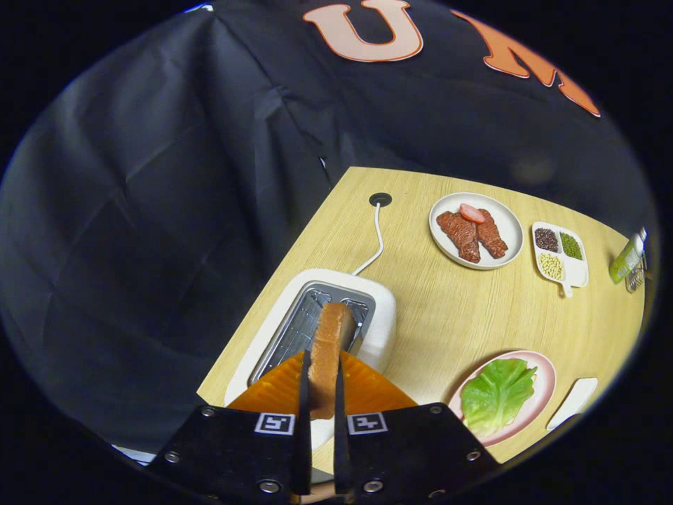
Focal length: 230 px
[INFO] the spot at [180, 347] depth estimate (meters): 0.610
[INFO] the bread slice at pixel [327, 351] depth from viewpoint (meters): 0.121
[INFO] distance between the bread slice at pixel [327, 351] and the white toaster at pixel [384, 308] (meters): 0.093
